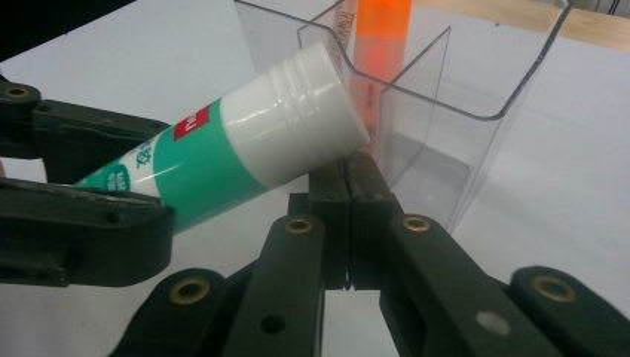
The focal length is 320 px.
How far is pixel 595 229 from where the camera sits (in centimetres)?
16.6

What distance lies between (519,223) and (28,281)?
0.20 meters

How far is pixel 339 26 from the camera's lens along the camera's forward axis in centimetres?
15.6

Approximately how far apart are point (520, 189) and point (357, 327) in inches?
4.84

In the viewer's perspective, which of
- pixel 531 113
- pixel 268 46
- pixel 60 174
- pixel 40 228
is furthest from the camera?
pixel 531 113

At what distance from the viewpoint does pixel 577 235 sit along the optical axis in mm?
165

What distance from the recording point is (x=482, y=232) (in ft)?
0.56

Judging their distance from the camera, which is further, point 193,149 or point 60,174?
point 60,174

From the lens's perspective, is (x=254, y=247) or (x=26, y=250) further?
(x=254, y=247)

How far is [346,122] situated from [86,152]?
73mm

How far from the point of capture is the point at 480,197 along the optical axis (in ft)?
0.61

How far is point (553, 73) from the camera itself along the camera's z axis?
245mm

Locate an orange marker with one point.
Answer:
(379, 45)

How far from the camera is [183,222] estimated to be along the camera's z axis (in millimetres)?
79

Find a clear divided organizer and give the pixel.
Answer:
(482, 89)

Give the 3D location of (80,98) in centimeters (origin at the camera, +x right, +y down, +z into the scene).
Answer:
(-21.3, -7.2, 29.2)

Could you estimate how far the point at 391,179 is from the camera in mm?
159

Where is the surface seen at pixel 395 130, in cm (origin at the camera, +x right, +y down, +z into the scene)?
(3.3, -2.0, 13.2)

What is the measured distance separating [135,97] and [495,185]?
29.1 cm
